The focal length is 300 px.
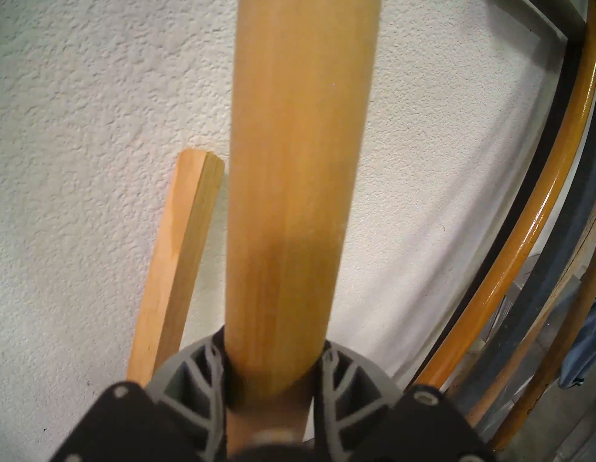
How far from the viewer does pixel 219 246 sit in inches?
8.24

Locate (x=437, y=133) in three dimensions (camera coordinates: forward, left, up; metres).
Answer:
(0.265, -0.124, 0.087)

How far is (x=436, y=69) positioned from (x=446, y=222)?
0.628ft

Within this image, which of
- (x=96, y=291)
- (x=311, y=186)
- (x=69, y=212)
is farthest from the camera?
(x=96, y=291)

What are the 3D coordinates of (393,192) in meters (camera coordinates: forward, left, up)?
(0.277, -0.088, 0.036)

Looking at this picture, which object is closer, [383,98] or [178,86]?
[178,86]

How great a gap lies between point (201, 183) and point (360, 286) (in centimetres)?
24.0

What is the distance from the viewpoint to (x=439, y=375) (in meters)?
0.257

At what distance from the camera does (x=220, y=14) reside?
0.448 ft

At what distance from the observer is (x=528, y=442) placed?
2.942ft

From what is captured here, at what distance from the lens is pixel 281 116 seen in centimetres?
6.2

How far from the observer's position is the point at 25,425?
0.194 m

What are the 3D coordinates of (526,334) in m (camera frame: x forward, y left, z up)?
(0.326, -0.279, -0.120)

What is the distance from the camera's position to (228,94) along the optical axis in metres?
0.160

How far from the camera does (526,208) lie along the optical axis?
0.812 ft

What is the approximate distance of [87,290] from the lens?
0.562 feet

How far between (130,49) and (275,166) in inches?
4.62

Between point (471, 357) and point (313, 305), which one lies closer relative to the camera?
point (313, 305)

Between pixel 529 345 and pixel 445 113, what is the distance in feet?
1.077

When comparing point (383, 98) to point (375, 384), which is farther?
point (383, 98)

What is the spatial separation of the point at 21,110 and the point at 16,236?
0.069 m

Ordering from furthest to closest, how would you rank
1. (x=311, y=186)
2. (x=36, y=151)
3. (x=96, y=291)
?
(x=96, y=291) > (x=36, y=151) > (x=311, y=186)

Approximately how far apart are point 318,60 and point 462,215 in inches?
14.69
